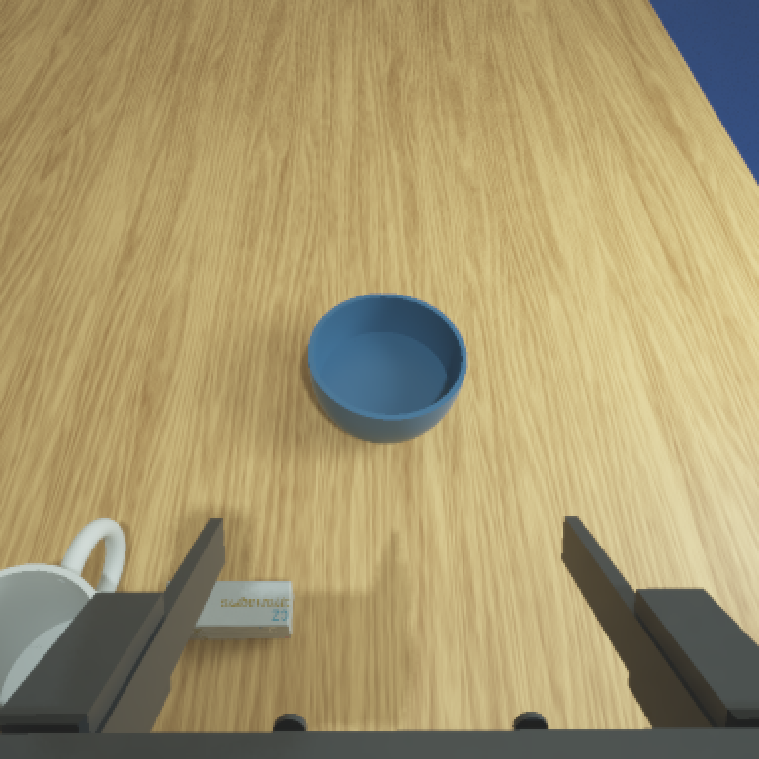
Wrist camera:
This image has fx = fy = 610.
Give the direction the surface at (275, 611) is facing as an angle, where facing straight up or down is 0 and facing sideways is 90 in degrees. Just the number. 0
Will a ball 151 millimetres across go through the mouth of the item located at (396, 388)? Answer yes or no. No.
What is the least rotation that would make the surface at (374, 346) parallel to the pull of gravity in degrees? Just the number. 90
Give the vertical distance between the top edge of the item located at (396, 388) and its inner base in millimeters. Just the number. 35
